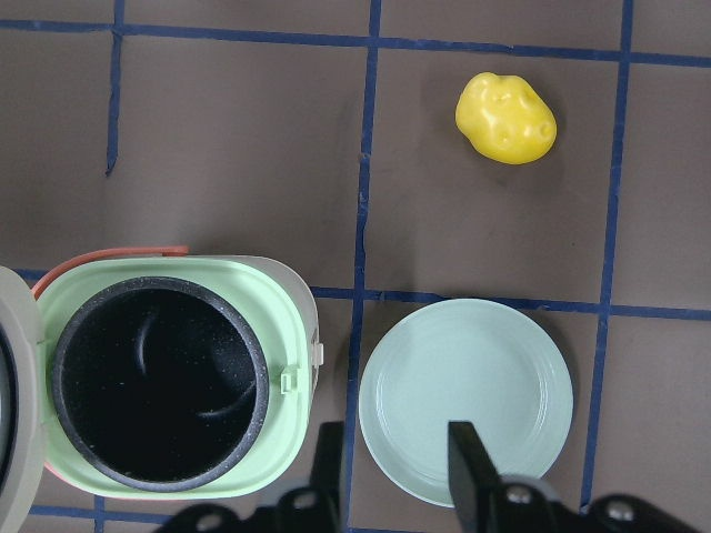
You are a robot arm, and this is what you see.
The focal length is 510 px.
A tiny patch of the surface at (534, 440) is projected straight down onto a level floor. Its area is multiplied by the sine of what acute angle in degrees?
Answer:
71
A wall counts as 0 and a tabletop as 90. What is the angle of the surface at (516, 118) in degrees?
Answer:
85
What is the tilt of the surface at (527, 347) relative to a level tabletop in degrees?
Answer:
20
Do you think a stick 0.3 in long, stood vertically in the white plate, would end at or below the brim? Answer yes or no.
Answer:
yes
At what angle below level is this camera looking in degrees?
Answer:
86
